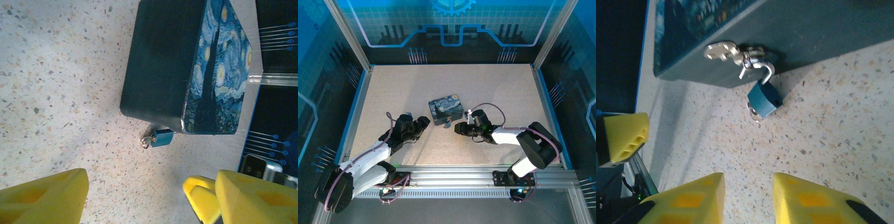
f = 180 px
### Depth-wise, the spot at 206,202 or the spot at 244,80: which comes first?
The spot at 206,202.

### What's the distance to the spot at 84,72 from the camera position?
About 15 cm.

### Is the spot at 294,96 at less than 110 cm from the camera?
Yes.

